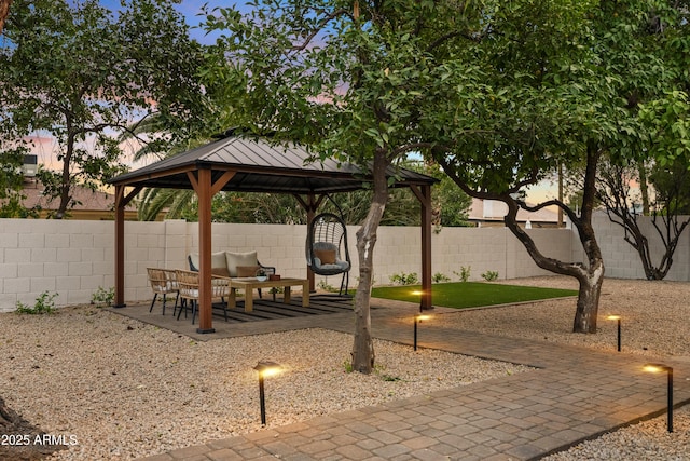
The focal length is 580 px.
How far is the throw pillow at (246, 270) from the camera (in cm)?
973.4
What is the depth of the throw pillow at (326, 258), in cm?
1055.5
